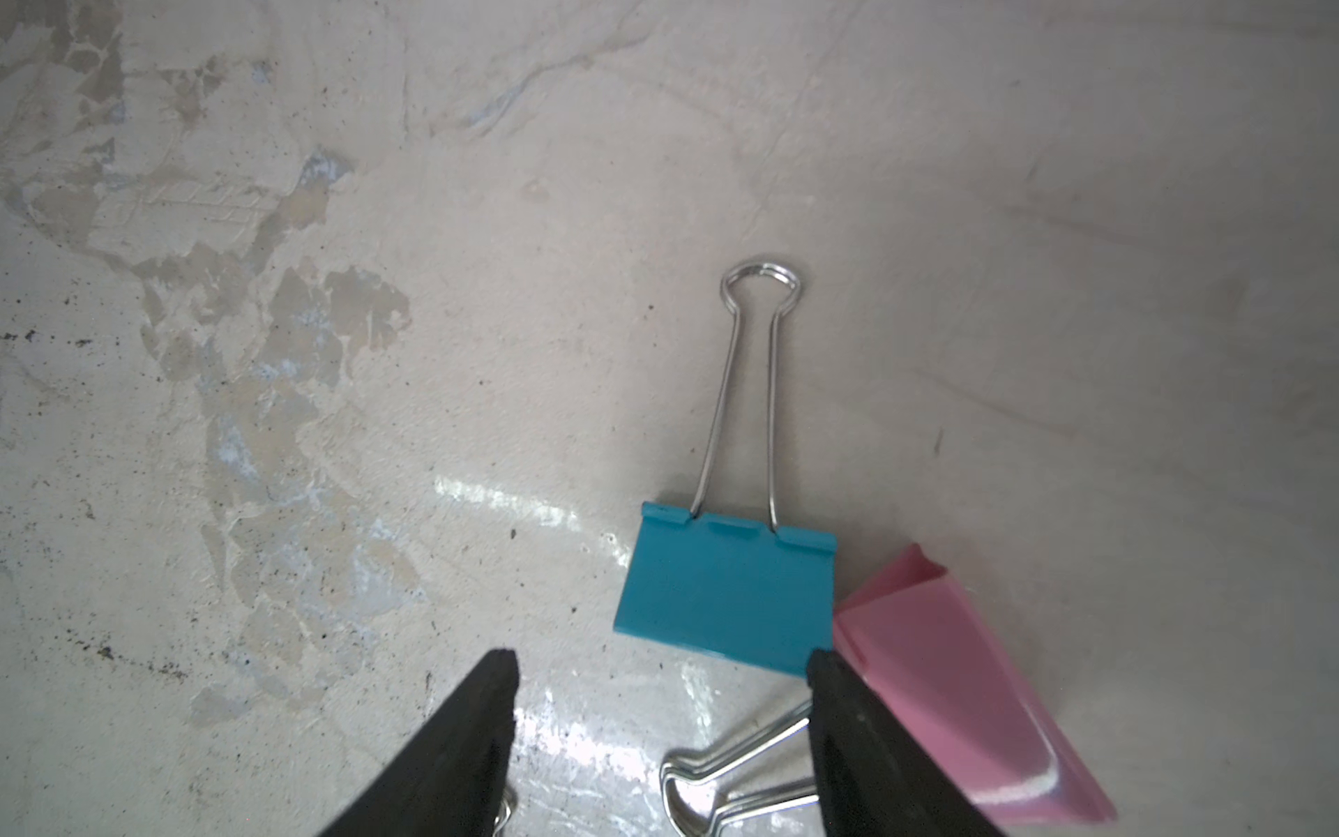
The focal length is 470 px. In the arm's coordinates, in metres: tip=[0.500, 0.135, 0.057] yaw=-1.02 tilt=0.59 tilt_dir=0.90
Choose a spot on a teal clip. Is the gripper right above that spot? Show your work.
Teal clip: at (727, 588)
Where the gripper would land: (681, 649)
Offset right in the picture ≈ 0.010 m
Offset up in the picture ≈ 0.013 m
Picture right, in the arm's axes = (cos(yaw), sin(yaw)) = (cos(-1.02), sin(-1.02)) = (0.523, -0.852)
Picture up, in the arm's axes = (-sin(yaw), cos(yaw)) = (0.852, 0.523)
Move = offset right × picture right + offset up × picture up = 0.010 × (0.523, -0.852) + 0.013 × (0.852, 0.523) = (0.016, -0.002) m
Goal = tip + move = (0.500, 0.135) + (0.016, -0.002) = (0.516, 0.133) m
Length of the move = √(0.016² + (-0.002)²) = 0.016 m
Lined up (within 0.02 m)? 0.016 < 0.02, so yes
